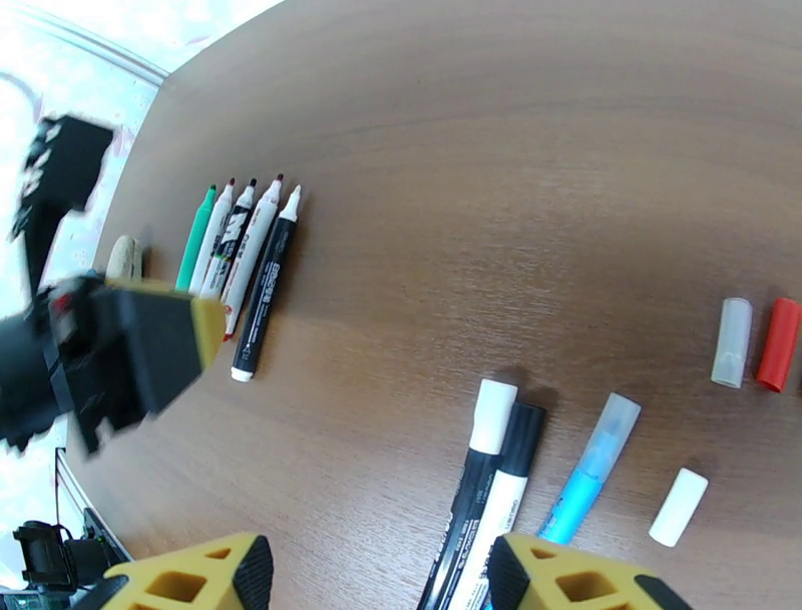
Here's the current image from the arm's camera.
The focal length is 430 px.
[request] If the frosted cap near <736, 310> were turned to face toward the black cap near <521, 436>, which way would it face in the image, left or right?
[reply] Left
[request] After applying np.flipud to the image, which would appear higher, the frosted cap near <736, 310> or the black cap near <521, 436>?
[reply] The black cap
[request] If the gripper moved sideways into the black cap near <521, 436>, which side of the gripper, right or left, would trail behind the contact, as the camera sees it?
[reply] Left
[request] Rejecting the object shown lower in the frame, which of the black cap near <521, 436> or the frosted cap near <736, 310> would be chosen?
[reply] The frosted cap
